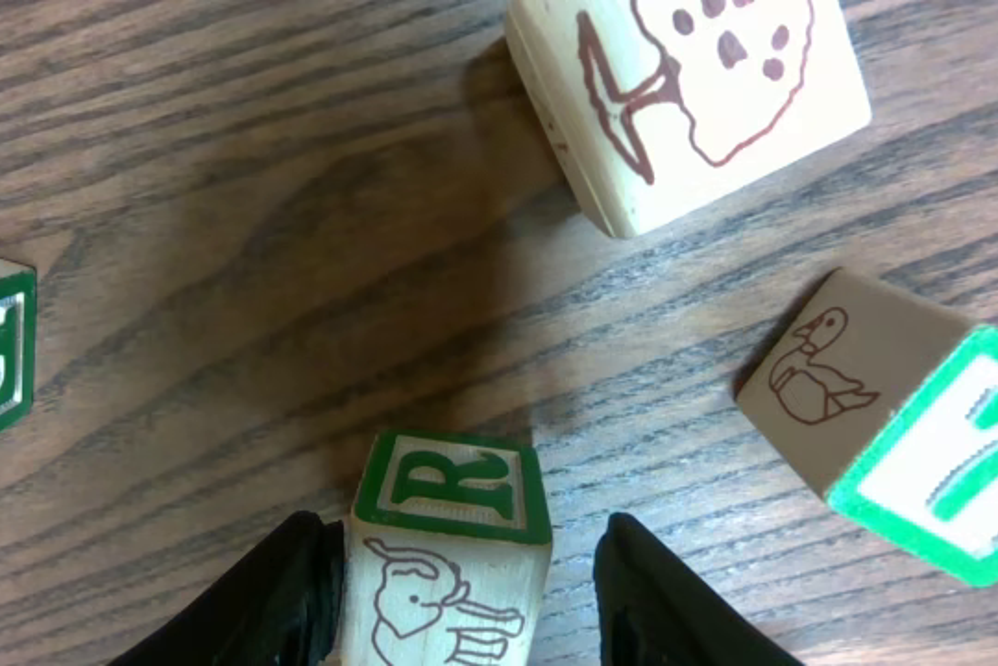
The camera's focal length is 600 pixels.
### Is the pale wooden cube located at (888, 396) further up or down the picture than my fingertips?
up

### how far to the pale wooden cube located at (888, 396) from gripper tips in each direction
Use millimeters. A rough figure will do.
right: 58 mm; up: 31 mm; back: 4 mm

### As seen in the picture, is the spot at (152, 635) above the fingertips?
no

